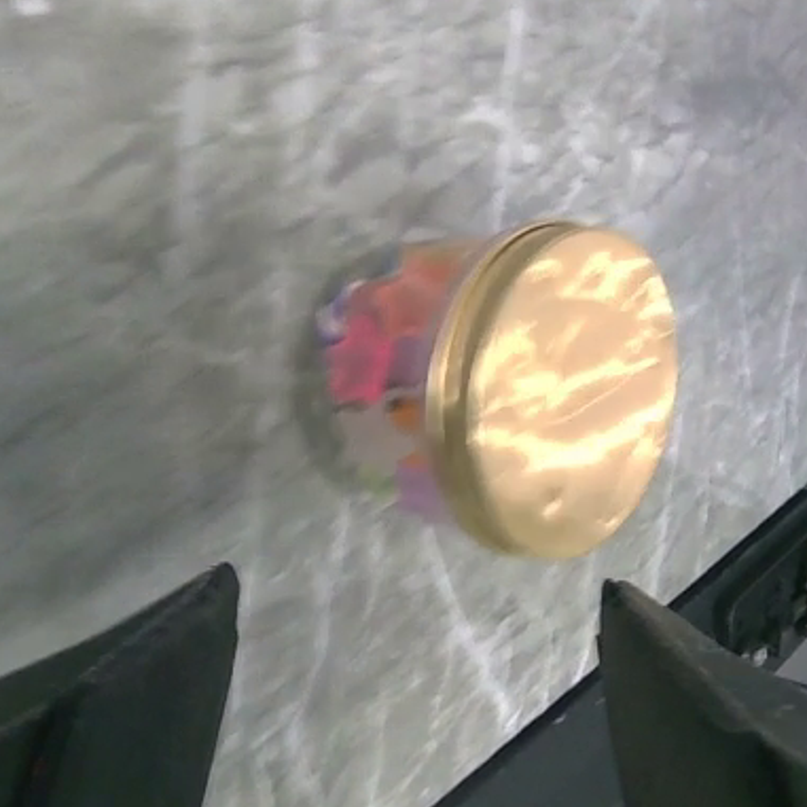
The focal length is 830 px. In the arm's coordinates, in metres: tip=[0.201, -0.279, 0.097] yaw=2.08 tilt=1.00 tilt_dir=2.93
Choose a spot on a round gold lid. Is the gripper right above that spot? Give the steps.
Round gold lid: pixel (553, 367)
Where the gripper would land: (186, 516)
Error right in the image ≈ 0.057 m
Error up in the image ≈ 0.038 m
Image right, in the arm's axes = (cos(yaw), sin(yaw)) = (cos(2.08), sin(2.08)) = (-0.487, 0.873)
Image up, in the arm's axes = (-sin(yaw), cos(yaw)) = (-0.873, -0.487)
Move = error right × image right + error up × image up = 0.057 × (-0.487, 0.873) + 0.038 × (-0.873, -0.487) = (-0.061, 0.031) m
New position = tip + move = (0.201, -0.279) + (-0.061, 0.031) = (0.140, -0.248) m
Distance to move = √((-0.061)² + 0.031²) = 0.068 m
Lined up (within 0.02 m)? 0.068 ≥ 0.02, so no
